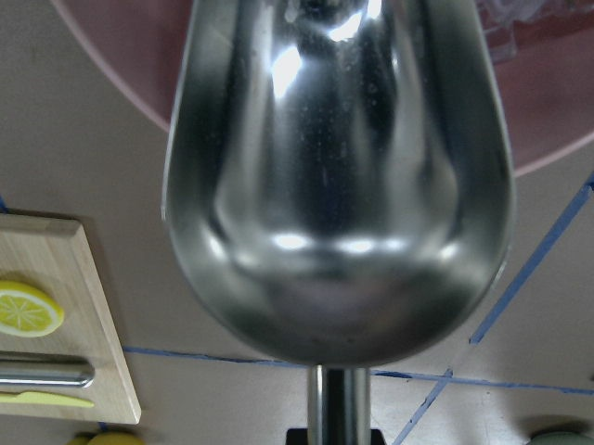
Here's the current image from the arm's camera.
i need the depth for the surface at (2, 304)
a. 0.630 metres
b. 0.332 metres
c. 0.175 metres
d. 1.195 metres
b. 0.332 metres
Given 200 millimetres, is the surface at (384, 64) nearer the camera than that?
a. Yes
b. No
a. Yes
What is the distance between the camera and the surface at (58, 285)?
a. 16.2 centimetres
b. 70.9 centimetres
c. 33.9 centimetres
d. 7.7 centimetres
c. 33.9 centimetres
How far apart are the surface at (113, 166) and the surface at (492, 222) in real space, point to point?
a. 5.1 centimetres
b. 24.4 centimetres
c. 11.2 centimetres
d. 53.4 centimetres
b. 24.4 centimetres
